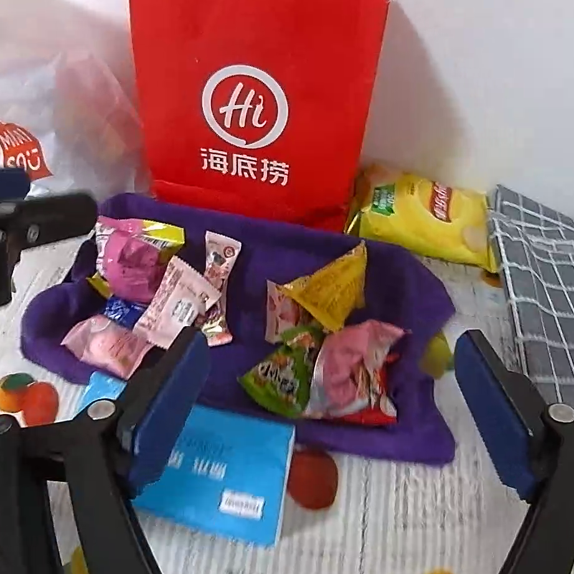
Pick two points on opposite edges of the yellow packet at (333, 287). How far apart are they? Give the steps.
Actual span ≈ 4.7 cm
Edge pixels: (323, 268), (349, 315)
Apparent span = sqrt((349 - 323)^2 + (315 - 268)^2) = 54 px
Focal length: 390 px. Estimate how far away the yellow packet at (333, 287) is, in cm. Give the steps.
Distance = focal length * actual span / apparent span = 390 * 4.7 / 54 = 33.9 cm
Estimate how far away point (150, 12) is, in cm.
26.5
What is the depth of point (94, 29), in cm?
36.1
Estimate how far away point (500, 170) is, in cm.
47.9
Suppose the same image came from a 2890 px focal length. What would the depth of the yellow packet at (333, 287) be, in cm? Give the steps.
Distance = focal length * actual span / apparent span = 2890 * 4.7 / 54 = 251.5 cm
